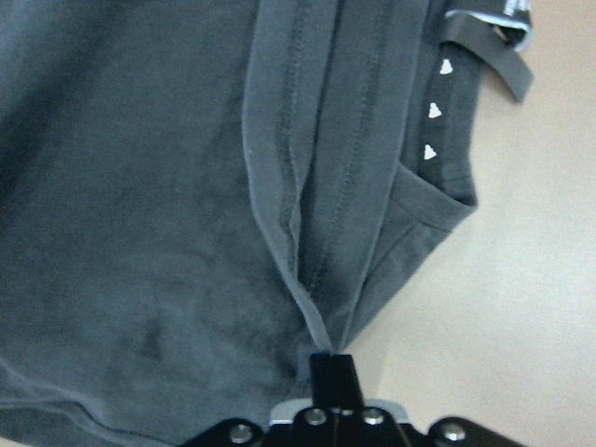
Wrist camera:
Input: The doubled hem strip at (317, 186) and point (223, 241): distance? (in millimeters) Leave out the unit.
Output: 45
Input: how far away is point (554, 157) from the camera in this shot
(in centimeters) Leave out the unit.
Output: 19.6
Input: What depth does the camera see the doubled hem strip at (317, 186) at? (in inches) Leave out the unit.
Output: 7.0
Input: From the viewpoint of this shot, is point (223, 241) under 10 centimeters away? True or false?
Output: False
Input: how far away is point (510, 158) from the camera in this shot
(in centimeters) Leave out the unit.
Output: 19.5
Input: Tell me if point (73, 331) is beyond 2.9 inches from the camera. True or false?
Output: True
